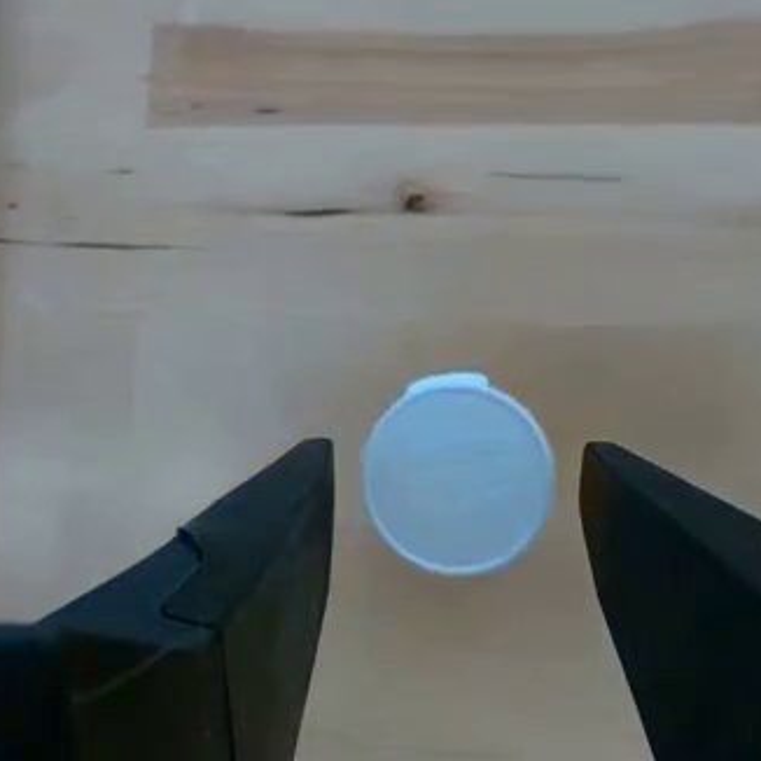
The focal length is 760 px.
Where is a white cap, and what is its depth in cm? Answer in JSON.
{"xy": [456, 458], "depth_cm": 10.7}
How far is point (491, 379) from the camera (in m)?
0.171
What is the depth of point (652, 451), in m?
0.164
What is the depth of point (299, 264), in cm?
17.9
